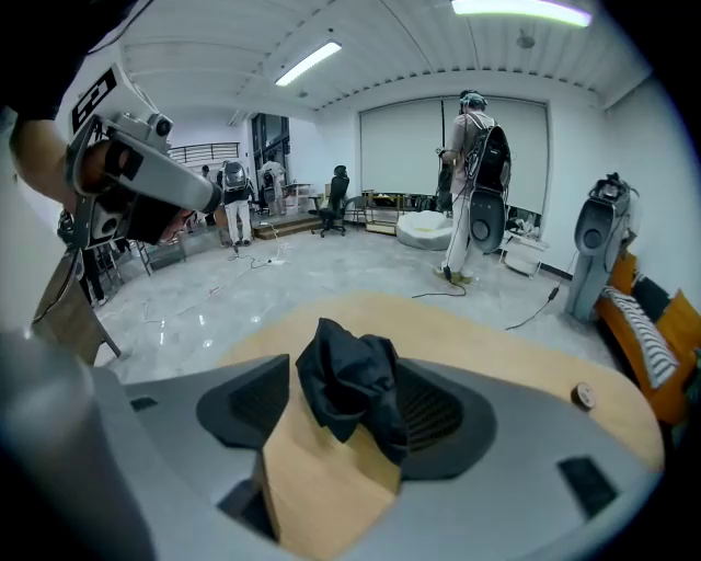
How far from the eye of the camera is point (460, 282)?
4.319 ft

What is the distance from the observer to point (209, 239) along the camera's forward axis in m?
2.49

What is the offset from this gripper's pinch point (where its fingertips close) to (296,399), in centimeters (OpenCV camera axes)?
(-5.5, 11.4, 9.1)

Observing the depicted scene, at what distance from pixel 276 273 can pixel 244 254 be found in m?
0.94

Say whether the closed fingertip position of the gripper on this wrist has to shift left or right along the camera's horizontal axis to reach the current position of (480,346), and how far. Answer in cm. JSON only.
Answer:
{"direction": "right", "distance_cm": 26.2}

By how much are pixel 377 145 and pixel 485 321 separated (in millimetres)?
3507

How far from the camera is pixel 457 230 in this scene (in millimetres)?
1168

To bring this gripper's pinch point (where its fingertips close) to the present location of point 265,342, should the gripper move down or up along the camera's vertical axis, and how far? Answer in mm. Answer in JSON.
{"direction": "down", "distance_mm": 65}

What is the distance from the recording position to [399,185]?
9.292ft

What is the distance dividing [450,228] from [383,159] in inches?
75.97

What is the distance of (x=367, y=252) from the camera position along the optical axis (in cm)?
202.2

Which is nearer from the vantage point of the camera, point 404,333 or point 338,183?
point 404,333

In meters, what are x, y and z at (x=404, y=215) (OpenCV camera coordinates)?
(1.048, -1.059, 2.518)

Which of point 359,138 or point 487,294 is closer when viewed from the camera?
point 487,294

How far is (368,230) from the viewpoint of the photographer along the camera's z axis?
306.6 centimetres

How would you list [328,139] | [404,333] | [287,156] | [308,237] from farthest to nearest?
[287,156] > [328,139] > [308,237] > [404,333]

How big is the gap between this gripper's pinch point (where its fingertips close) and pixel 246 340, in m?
0.26

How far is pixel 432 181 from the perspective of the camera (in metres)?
2.43

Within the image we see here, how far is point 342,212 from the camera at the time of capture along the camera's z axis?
2673mm

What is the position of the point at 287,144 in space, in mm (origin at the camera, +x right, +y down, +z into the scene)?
(-1752, -4464, 4401)

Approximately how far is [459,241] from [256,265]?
203.5 cm

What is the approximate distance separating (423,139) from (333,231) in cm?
236.3

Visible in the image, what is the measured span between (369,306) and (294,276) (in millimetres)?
1250

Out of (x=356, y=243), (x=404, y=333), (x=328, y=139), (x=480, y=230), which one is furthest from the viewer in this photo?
(x=328, y=139)

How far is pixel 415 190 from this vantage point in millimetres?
2676

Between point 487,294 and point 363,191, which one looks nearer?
point 487,294

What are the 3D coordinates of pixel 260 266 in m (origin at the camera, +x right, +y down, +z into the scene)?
(-0.898, -0.143, 1.732)
